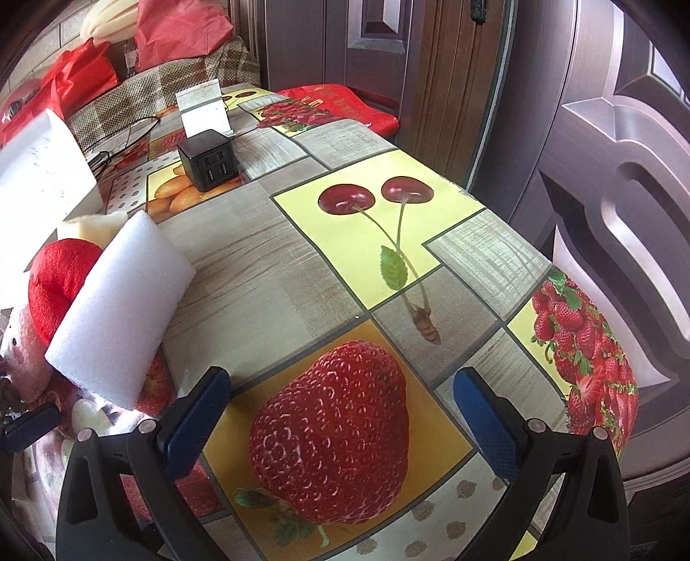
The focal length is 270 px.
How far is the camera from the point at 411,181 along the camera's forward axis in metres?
0.19

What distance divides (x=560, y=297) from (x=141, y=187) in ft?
1.23

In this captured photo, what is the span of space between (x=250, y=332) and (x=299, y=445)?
2.27 inches

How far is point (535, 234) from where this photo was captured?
34.9cm

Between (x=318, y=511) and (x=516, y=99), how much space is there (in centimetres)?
47.4

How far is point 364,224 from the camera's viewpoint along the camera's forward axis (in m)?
0.16

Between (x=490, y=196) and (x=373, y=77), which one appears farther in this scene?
(x=373, y=77)

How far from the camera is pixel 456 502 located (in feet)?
0.25

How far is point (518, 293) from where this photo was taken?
0.13 m

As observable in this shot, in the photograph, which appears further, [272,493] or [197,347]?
[197,347]

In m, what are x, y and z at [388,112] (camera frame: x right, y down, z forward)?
(0.104, -0.406, 0.494)

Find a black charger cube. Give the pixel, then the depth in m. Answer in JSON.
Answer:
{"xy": [207, 160], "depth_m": 0.176}

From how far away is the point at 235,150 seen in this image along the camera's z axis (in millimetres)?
236

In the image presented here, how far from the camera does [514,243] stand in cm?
14.6

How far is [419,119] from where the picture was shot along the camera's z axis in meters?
0.30

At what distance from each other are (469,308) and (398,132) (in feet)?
1.70

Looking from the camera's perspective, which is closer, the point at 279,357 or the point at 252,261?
the point at 279,357

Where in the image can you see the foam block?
[117, 311]

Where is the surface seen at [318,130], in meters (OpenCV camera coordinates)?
(-0.025, -0.167, 0.236)

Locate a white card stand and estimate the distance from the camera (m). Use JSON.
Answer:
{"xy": [203, 108], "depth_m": 0.229}
